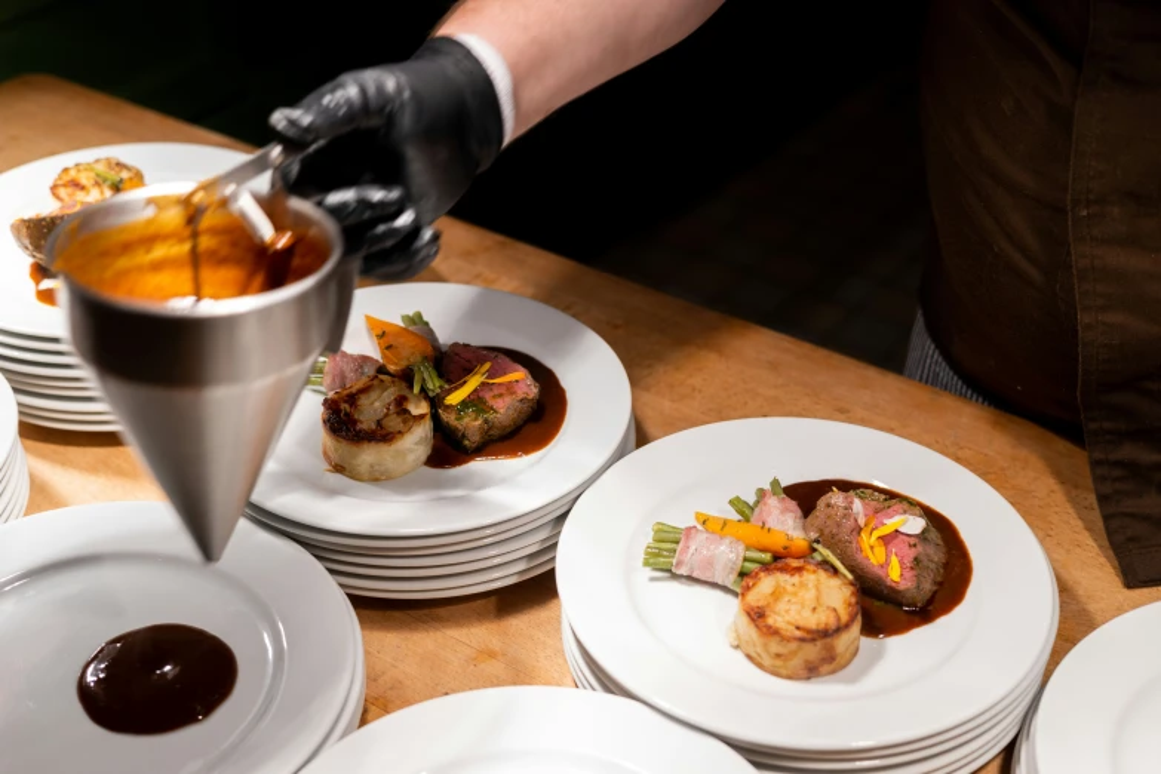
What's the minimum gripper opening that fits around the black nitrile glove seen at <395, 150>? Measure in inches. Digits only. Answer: 4.2
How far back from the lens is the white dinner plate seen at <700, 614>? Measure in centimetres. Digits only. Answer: 104.8
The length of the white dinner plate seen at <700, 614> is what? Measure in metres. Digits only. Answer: 0.290
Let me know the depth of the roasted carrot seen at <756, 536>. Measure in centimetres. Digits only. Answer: 107.9
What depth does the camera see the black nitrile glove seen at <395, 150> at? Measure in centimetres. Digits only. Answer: 108.4
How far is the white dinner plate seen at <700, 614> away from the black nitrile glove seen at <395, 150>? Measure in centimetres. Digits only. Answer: 33.5
